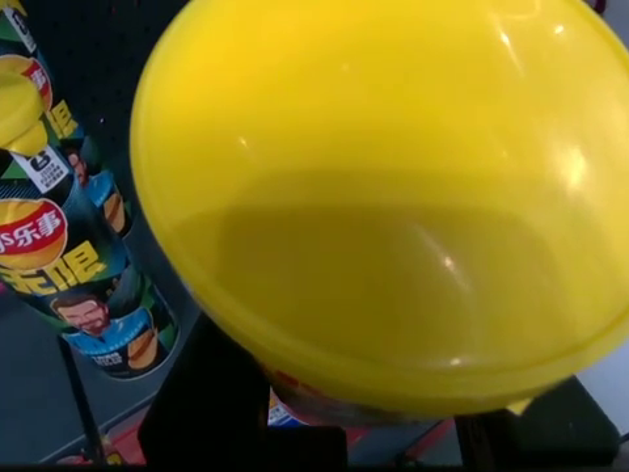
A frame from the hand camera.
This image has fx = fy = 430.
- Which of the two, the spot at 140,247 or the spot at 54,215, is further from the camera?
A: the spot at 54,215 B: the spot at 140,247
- B
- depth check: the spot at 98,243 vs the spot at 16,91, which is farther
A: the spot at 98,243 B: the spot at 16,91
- A
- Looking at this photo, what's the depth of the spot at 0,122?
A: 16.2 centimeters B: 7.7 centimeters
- A
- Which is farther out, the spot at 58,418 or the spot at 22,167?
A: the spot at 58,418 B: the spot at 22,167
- A
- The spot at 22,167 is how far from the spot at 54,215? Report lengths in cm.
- 2.6 centimeters.
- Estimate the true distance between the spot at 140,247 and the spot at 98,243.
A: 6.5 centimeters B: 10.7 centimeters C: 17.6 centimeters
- C
